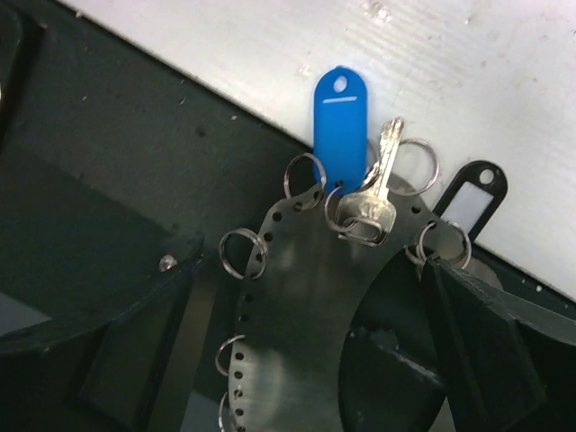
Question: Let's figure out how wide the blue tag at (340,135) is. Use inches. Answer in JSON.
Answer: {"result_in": 0.8}

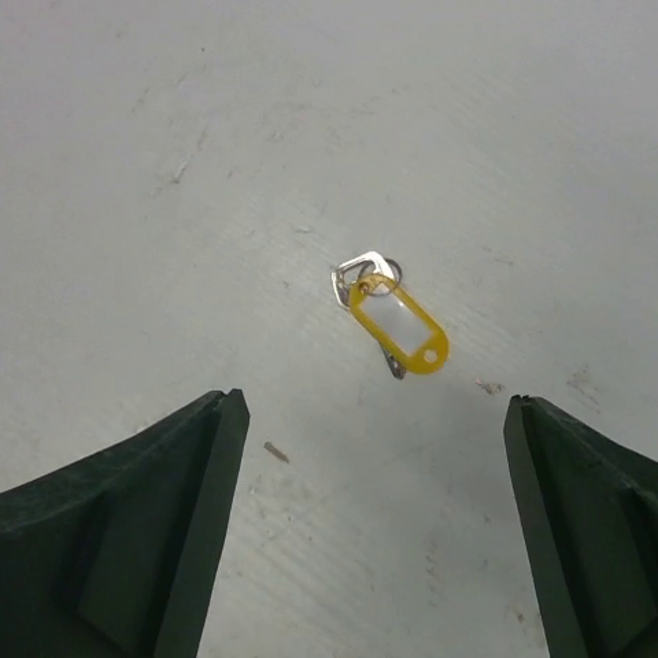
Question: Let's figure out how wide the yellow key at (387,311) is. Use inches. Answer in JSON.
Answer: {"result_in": 0.9}

